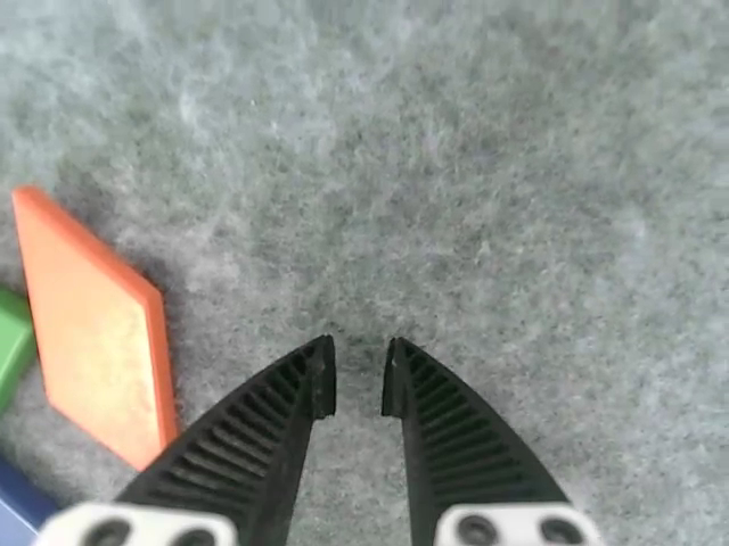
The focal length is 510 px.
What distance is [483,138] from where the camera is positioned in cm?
11.4

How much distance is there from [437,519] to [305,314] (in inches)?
2.31

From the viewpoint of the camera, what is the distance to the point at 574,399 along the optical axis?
0.423 ft

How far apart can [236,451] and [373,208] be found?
5.8 centimetres

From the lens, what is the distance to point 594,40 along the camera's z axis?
0.363 feet

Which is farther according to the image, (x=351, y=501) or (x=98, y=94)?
(x=351, y=501)

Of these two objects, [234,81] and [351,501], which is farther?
[351,501]

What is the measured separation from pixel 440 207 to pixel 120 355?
7.8 centimetres

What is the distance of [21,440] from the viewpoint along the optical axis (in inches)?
4.96

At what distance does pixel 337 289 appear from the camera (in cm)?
12.1

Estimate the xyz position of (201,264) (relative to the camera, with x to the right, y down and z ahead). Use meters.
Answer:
(-0.040, -0.002, 0.118)

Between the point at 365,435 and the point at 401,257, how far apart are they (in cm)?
4.6

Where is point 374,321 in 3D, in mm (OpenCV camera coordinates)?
(-1, 12, 122)

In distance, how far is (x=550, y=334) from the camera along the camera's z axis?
0.410ft

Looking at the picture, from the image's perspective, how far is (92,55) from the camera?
0.108 m

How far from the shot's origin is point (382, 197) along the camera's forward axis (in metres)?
0.116

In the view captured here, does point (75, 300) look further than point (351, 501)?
No

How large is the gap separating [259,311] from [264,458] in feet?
0.138

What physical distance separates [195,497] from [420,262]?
0.220 feet

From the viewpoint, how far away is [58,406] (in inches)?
4.54

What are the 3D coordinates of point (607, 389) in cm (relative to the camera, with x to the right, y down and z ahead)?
(5.8, 2.9, 12.9)
